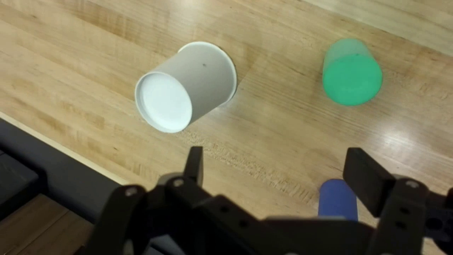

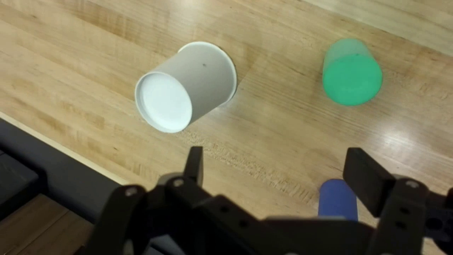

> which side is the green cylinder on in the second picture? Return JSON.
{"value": "right"}
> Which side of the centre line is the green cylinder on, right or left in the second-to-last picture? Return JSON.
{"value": "right"}
